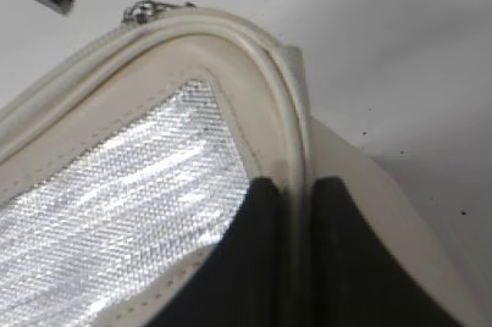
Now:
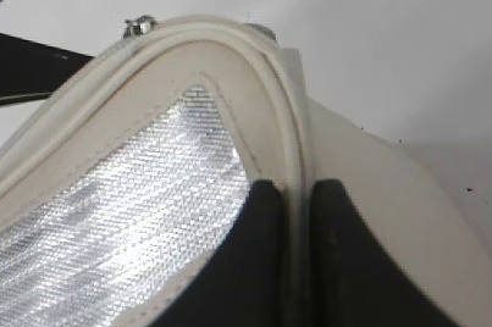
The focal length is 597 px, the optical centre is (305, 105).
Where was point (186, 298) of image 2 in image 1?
on the gripper
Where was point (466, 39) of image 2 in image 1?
[475, 54]
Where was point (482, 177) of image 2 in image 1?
[468, 192]
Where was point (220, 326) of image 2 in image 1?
on the gripper
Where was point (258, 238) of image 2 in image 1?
on the gripper
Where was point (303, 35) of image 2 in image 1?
[310, 21]
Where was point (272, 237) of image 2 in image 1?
on the gripper
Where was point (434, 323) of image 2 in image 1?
on the gripper
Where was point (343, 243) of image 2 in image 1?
on the gripper
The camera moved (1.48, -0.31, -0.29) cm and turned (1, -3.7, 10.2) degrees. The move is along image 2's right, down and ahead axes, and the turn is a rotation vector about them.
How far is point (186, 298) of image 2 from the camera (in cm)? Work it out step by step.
Match in image 1: it moves with the camera, so can't triangulate
Estimated depth ≈ 7.9 cm
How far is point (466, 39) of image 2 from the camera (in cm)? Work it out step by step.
Match in image 1: (475, 54)
Lens distortion: small
With the camera's turn undone = (475, 54) rotated by (-1, 3.7, -10.2) degrees = (506, 30)
Parallax in x = 506 - 466 = 40 px
Pixels from centre = 506 - 305 = 201 px
Depth = (focal length · move right - pixels from centre · move ahead) / parallax = (597 · 1.48 - 201 · (-0.29)) / 40 = (883.56 - (-58.29)) / 40 = 941.85 / 40 = 23.5 cm
